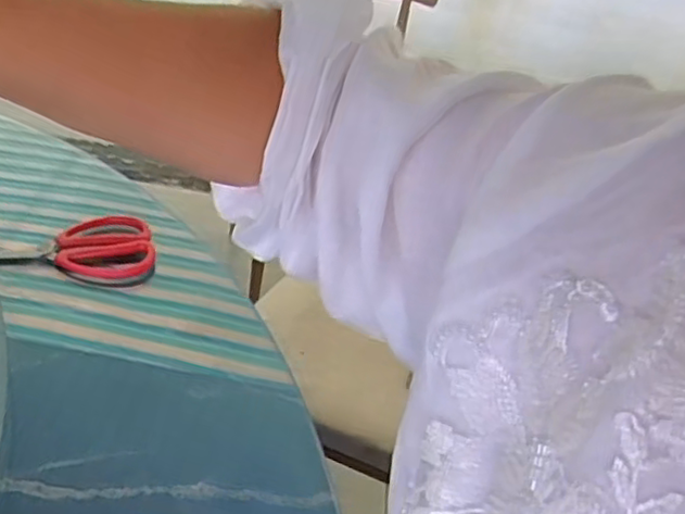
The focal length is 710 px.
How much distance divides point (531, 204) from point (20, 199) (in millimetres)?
689

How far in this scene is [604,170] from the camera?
25.2 centimetres

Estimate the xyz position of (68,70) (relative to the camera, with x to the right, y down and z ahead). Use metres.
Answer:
(-0.114, -0.078, 0.285)

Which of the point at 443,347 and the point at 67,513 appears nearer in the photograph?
the point at 443,347

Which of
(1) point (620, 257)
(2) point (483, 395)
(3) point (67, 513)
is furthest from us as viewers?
(3) point (67, 513)

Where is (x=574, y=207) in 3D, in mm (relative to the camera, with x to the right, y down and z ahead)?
(80, -17, 256)

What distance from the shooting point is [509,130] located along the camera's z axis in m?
0.296

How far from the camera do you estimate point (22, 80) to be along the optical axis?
27.6 centimetres

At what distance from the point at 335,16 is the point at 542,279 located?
17.3 centimetres

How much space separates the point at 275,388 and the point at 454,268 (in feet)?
0.924

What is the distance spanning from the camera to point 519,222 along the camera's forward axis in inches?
10.58

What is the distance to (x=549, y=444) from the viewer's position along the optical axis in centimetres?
25.9

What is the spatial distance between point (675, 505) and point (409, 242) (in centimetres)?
15.1

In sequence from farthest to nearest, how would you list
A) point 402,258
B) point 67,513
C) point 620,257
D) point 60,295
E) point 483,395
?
point 60,295, point 67,513, point 402,258, point 483,395, point 620,257

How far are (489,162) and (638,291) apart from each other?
0.082 metres

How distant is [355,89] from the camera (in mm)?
337

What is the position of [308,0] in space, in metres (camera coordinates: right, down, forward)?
(-0.017, -0.127, 0.350)

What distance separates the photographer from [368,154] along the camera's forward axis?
1.096 ft

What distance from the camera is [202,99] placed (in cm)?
33.4

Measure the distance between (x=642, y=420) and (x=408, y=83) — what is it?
0.179 metres

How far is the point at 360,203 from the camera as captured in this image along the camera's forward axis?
0.342 m

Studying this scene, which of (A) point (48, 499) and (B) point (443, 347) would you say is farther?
(A) point (48, 499)

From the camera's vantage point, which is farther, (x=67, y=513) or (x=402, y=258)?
(x=67, y=513)
